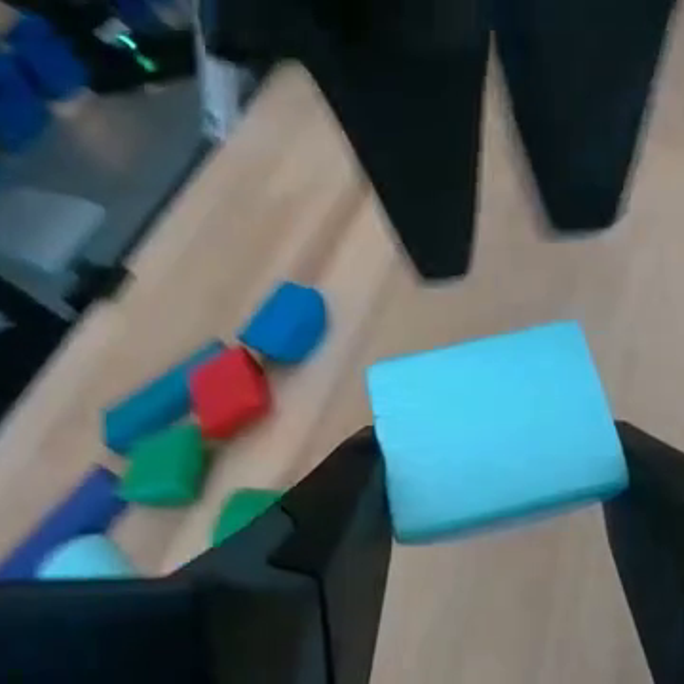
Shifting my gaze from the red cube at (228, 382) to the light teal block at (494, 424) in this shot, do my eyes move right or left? Right
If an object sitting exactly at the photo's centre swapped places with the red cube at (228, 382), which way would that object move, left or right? Left
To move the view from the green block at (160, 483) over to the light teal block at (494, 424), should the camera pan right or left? Right
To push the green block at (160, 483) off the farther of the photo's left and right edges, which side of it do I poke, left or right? Left
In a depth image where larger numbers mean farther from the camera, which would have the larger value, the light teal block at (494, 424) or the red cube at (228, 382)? The red cube
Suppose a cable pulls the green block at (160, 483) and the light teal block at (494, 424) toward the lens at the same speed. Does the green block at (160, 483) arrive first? No
